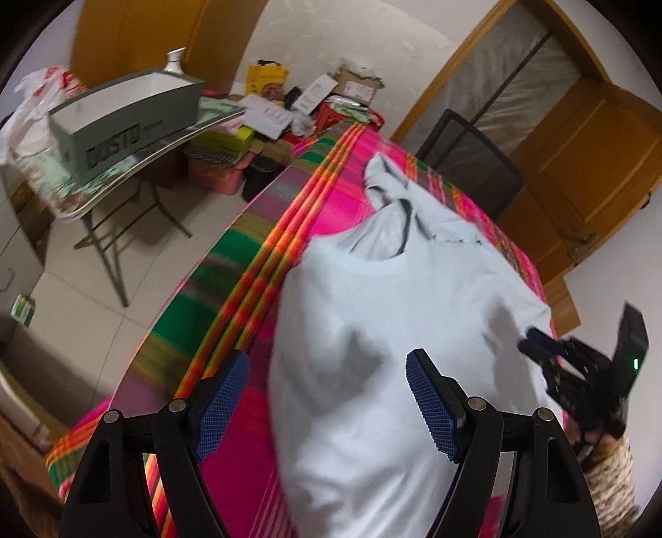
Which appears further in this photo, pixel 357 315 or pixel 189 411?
pixel 357 315

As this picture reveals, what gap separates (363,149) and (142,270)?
0.88 metres

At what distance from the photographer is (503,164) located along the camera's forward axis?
69.6cm

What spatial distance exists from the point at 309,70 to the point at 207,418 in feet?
4.73

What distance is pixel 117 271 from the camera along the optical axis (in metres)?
0.72

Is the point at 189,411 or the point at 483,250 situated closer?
the point at 189,411

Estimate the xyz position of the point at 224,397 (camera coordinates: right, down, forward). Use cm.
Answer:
(-4.0, 4.2, 8.3)

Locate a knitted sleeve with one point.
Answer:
[612,488]

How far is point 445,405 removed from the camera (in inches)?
2.84

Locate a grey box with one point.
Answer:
(124, 124)

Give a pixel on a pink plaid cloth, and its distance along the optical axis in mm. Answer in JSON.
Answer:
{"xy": [248, 298], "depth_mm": 179}

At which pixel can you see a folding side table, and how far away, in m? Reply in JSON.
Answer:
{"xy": [137, 157], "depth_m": 0.340}

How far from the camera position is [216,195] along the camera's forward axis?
111.7 centimetres

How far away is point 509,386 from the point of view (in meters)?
0.26

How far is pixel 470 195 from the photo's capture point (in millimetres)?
817

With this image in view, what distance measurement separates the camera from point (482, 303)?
0.32m

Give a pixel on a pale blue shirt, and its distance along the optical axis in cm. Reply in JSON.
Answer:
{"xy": [406, 323], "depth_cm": 23.4}

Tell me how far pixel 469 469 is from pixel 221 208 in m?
1.25

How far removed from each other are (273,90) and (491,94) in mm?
1348

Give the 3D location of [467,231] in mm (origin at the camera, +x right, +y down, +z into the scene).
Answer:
(254, -99, 420)

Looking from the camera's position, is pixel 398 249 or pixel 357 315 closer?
pixel 357 315

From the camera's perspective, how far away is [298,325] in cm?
18.0
